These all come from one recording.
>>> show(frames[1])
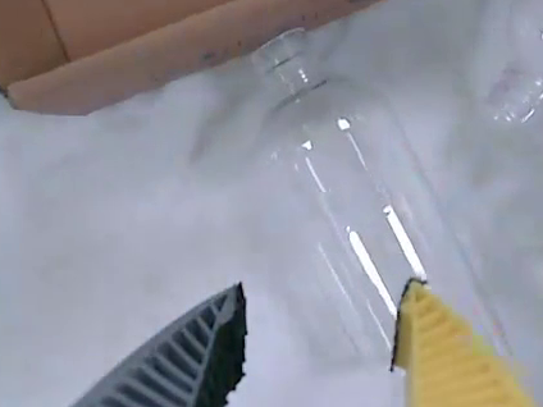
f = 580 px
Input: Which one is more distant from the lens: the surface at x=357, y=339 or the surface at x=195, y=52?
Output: surface at x=357, y=339
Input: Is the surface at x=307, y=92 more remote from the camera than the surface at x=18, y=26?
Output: Yes.
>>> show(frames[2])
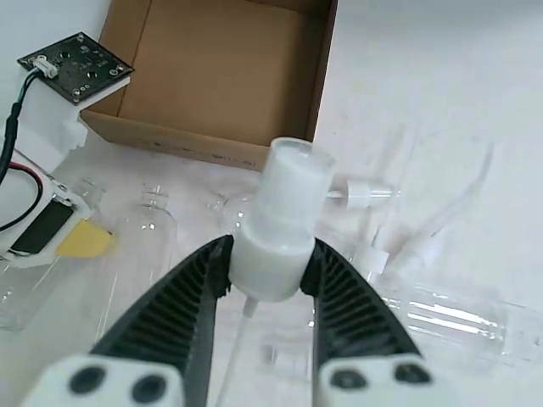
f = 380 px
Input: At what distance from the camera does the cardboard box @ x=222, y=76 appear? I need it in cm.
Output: 31.9
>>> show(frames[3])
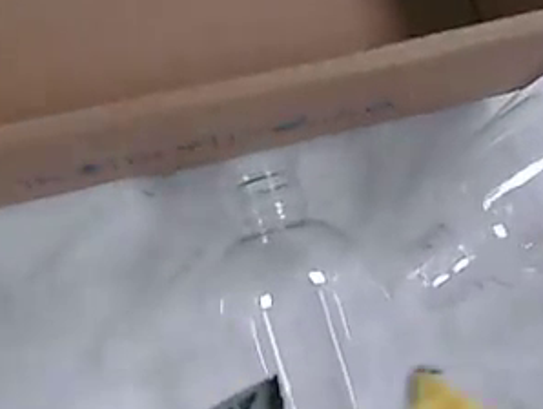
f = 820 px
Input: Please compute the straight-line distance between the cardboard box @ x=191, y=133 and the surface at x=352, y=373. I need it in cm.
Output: 7.4
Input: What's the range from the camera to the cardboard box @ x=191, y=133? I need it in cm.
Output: 17.6
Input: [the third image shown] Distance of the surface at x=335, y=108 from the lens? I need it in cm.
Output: 18.4
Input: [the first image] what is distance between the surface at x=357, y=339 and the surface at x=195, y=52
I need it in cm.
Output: 10.6
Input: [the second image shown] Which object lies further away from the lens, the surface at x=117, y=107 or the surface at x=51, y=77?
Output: surface at x=117, y=107
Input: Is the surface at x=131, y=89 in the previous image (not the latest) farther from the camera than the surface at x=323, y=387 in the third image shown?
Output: Yes.
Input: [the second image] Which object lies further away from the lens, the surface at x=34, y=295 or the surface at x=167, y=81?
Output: surface at x=167, y=81
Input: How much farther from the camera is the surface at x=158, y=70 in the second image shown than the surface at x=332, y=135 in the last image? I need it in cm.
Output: 10.3
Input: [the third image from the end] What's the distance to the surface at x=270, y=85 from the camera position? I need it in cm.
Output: 18.6
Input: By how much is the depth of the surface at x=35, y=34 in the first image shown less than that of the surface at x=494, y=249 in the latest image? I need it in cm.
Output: 4.3
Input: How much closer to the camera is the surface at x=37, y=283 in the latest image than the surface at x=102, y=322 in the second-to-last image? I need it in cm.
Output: 6.7
